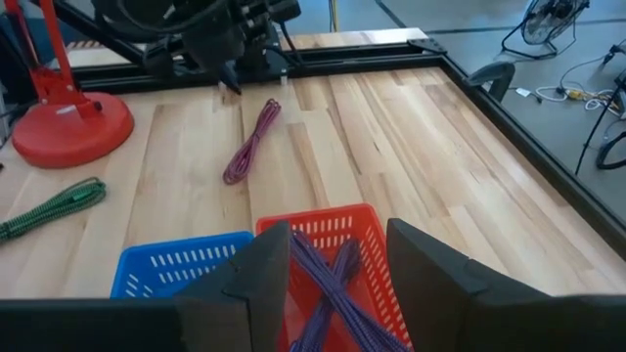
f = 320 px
<question>In this photo, is the gripper on the right or the left side of the blue basket at <159, 267>? Return JSON.</question>
<answer>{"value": "right"}</answer>
<question>one word, left or right: which side of the blue basket at <159, 267> is the red basket at <334, 225> on in the picture? Return JSON.</question>
<answer>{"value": "right"}</answer>
